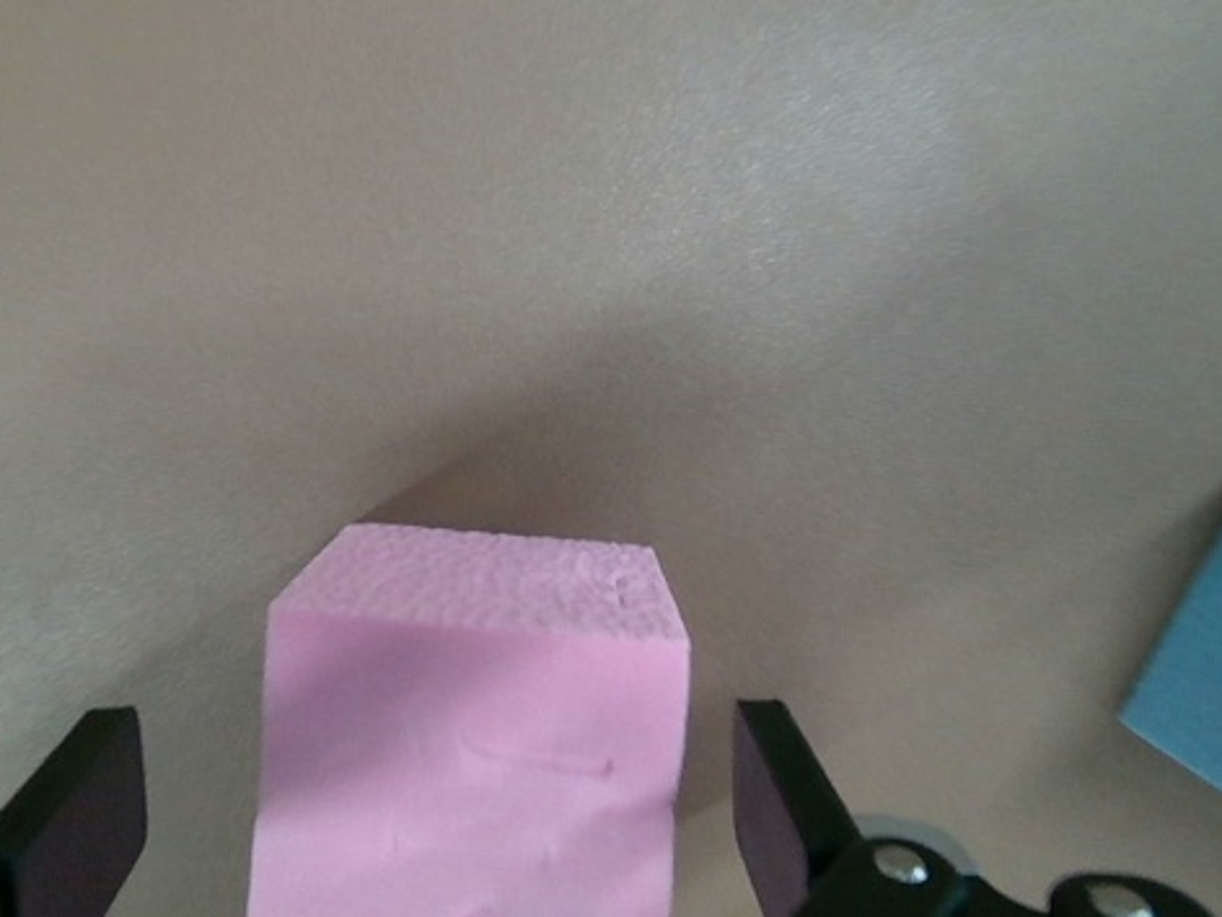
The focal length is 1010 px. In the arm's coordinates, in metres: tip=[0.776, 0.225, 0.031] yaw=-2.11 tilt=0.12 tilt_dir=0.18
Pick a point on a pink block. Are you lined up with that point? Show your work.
Pink block: pixel (480, 690)
Where the gripper would land: (439, 721)
Gap right in the picture ≈ 0.010 m
Gap up in the picture ≈ 0.015 m
Picture right, in the arm's axes = (cos(yaw), sin(yaw)) = (cos(-2.11), sin(-2.11)) = (-0.513, -0.858)
Picture up, in the arm's axes = (-sin(yaw), cos(yaw)) = (0.858, -0.513)
Move = gap right × picture right + gap up × picture up = 0.010 × (-0.513, -0.858) + 0.015 × (0.858, -0.513) = (0.008, -0.016) m
New position = tip + move = (0.776, 0.225) + (0.008, -0.016) = (0.784, 0.209) m
Distance to move = √(0.008² + (-0.016)²) = 0.018 m
Lined up (within 0.02 m)? 0.018 < 0.02, so yes
